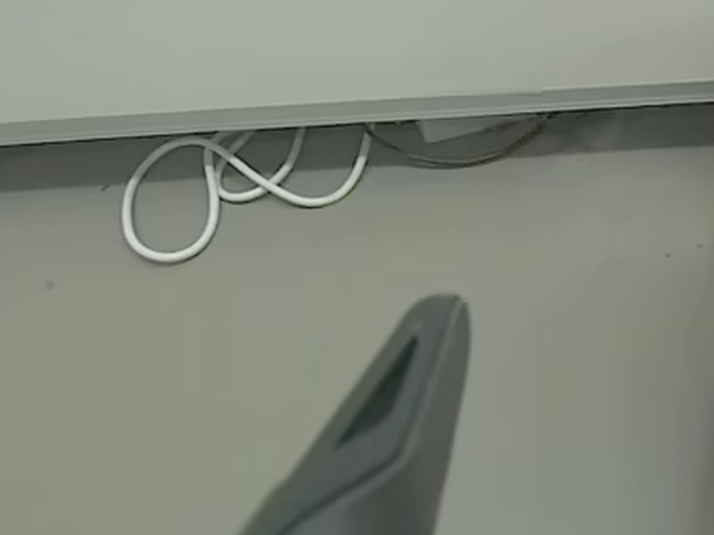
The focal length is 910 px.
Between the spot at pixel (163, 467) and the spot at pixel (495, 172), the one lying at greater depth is the spot at pixel (495, 172).
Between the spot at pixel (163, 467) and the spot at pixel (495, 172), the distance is 35.0 centimetres.
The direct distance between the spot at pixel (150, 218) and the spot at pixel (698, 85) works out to 46.4 centimetres.
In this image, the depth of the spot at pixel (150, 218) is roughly 82.7 centimetres.
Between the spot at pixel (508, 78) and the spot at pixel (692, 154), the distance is 17.8 centimetres.
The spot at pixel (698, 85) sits 69.9 centimetres from the camera.
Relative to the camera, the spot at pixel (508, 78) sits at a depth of 72.2 centimetres.
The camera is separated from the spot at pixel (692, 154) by 75.1 centimetres.
